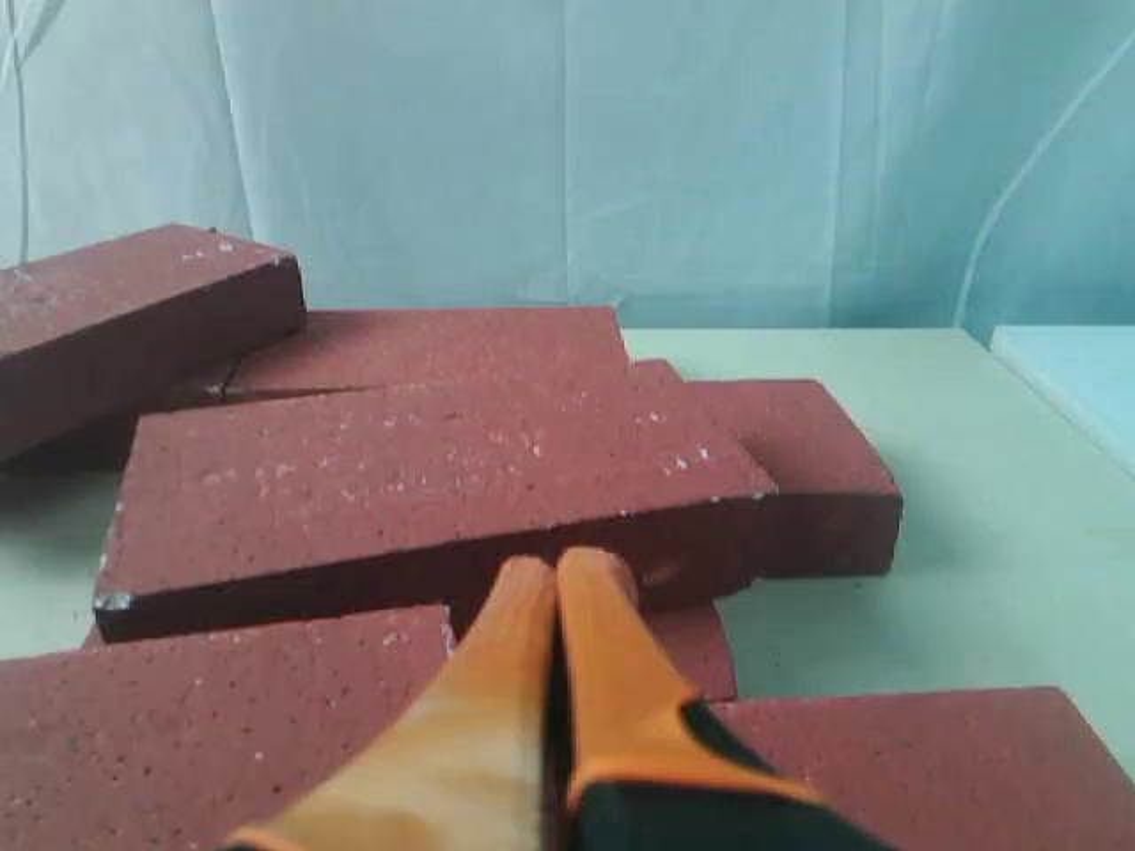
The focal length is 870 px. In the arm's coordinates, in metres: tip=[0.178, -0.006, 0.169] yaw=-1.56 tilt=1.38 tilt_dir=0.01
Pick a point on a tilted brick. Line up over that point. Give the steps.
Tilted brick: at (428, 468)
Where the gripper would land: below the image
Error right in the image ≈ -0.051 m
Error up in the image ≈ 0.192 m
Image right, in the arm's axes = (cos(yaw), sin(yaw)) = (cos(-1.56), sin(-1.56)) = (0.011, -1.000)
Image up, in the arm's axes = (-sin(yaw), cos(yaw)) = (1.000, 0.011)
Move = error right × image right + error up × image up = -0.051 × (0.011, -1.000) + 0.192 × (1.000, 0.011) = (0.191, 0.053) m
Goal = tip + move = (0.178, -0.006) + (0.191, 0.053) = (0.369, 0.047) m
Length of the move = √(0.191² + 0.053²) = 0.198 m
Lined up before the move (within 0.02 m)? 0.198 ≥ 0.02, so no
